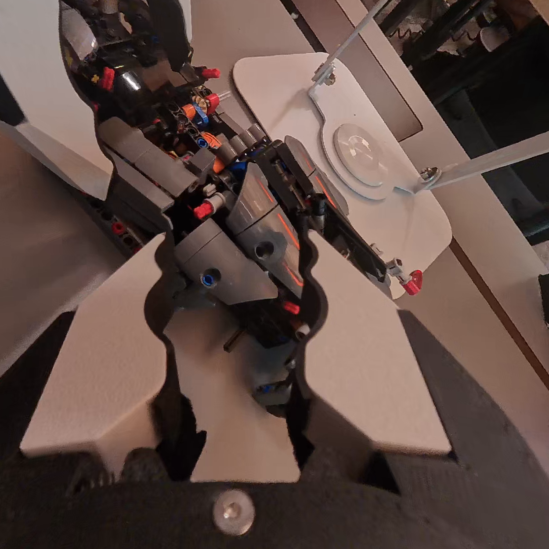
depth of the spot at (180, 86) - 18.0 cm
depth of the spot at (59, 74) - 9.0 cm
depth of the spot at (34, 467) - 5.5 cm
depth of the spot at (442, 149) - 44.5 cm
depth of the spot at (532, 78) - 91.8 cm
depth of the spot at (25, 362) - 7.1 cm
